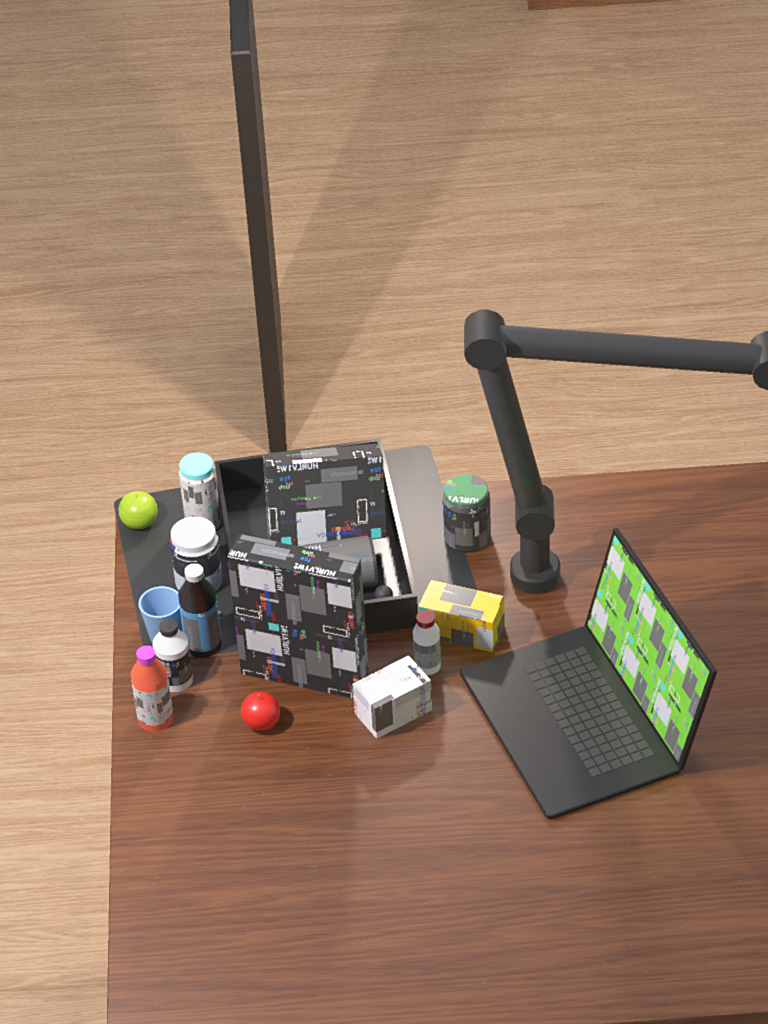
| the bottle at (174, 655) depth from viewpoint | 4.65 metres |
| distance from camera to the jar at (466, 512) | 4.85 metres |
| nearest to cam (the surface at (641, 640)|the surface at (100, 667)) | the surface at (641, 640) |
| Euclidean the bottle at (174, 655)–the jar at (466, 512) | 0.58 metres |
